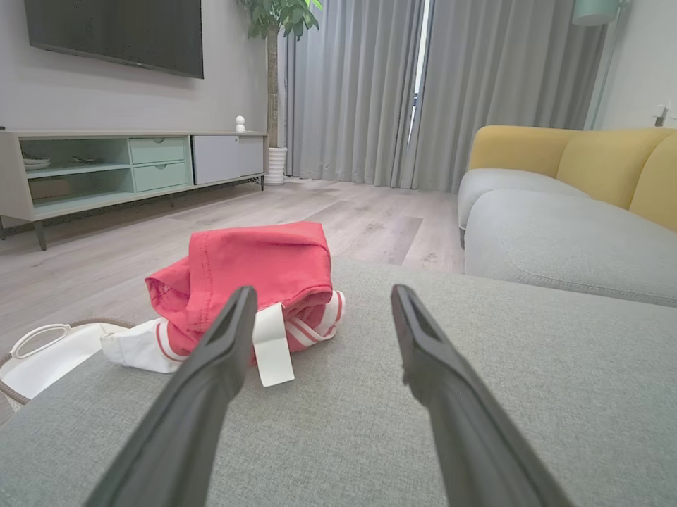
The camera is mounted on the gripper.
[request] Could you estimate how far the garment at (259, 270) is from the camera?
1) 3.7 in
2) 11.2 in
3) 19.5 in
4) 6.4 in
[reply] 2) 11.2 in
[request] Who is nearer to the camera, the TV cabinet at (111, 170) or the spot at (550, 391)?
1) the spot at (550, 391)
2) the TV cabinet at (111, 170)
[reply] 1) the spot at (550, 391)
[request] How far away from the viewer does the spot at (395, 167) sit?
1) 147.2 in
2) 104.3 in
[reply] 1) 147.2 in
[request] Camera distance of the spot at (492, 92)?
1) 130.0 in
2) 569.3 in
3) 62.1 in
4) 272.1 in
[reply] 1) 130.0 in
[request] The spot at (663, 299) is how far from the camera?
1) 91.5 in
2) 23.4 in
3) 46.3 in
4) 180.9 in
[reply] 2) 23.4 in
